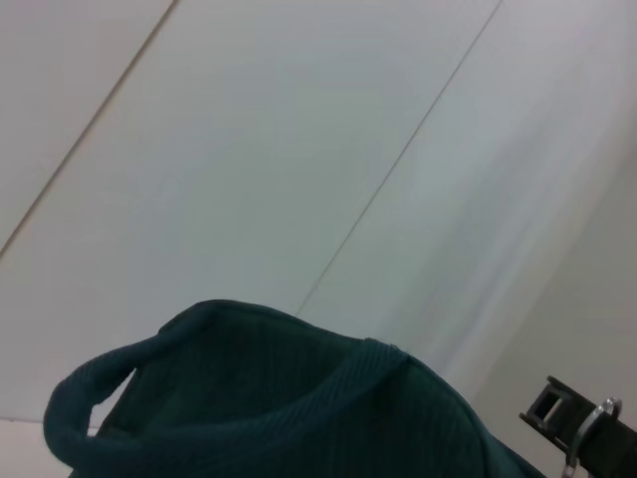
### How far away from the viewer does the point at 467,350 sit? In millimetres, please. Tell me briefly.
Around 1331 millimetres.

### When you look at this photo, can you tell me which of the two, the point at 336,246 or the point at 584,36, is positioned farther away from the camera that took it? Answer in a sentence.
That's the point at 584,36.

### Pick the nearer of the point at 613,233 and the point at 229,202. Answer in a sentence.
The point at 229,202 is closer to the camera.

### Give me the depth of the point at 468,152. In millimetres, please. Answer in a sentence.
Its depth is about 848 millimetres.

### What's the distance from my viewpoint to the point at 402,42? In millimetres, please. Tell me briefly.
Maybe 610 millimetres.

